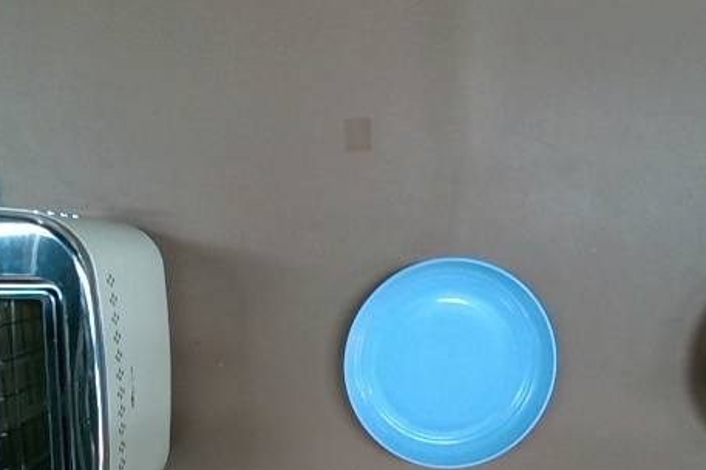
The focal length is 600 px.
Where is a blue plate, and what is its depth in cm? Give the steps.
Pixel: (450, 347)
Edges: (345, 363), (555, 363)
Size in the image = 555 − 345 = 210 px
True size ≈ 19.8 cm
Depth = focal length × true size / size in the image = 600 × 19.8 / 210 = 56.6 cm
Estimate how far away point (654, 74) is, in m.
0.55
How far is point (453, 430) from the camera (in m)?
0.58
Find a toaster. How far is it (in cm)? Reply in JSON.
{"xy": [56, 294], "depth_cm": 37.7}
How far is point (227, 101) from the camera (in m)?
0.54
